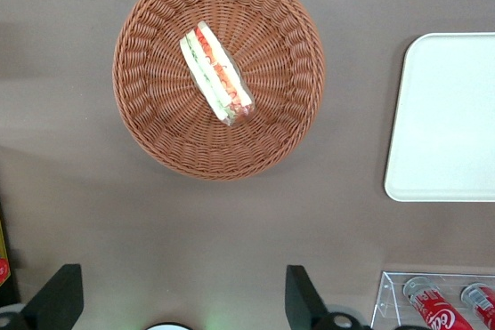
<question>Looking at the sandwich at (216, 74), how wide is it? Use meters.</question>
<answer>The estimated width of the sandwich at (216, 74) is 0.053 meters.</answer>
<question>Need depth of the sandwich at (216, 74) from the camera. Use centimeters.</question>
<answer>The sandwich at (216, 74) lies at roughly 43.3 centimeters from the camera.</answer>
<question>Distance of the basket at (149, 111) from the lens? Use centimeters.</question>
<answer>The distance between the lens and the basket at (149, 111) is 53.2 centimeters.</answer>
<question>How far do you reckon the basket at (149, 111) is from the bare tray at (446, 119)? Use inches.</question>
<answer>The basket at (149, 111) and the bare tray at (446, 119) sit about 18.3 inches from each other.</answer>
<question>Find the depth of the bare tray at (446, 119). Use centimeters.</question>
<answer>The estimated depth of the bare tray at (446, 119) from the camera is 53.7 centimeters.</answer>
